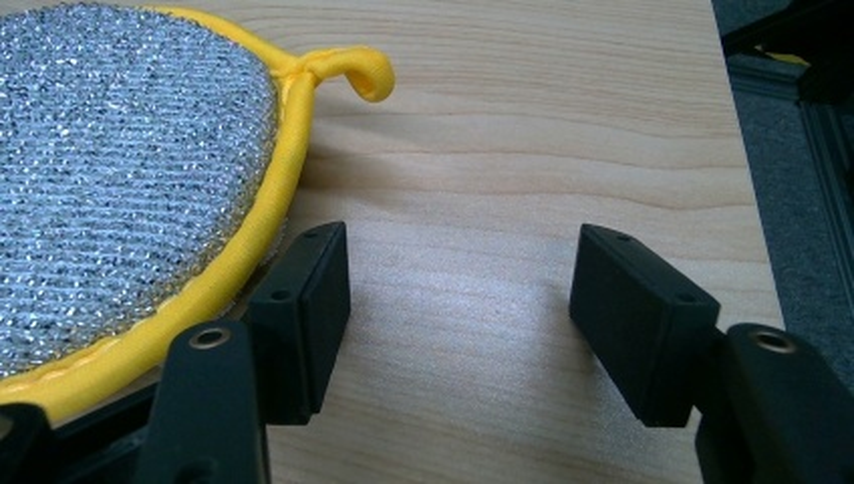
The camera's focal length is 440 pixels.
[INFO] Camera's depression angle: 62°
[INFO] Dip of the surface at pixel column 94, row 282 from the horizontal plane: 5°
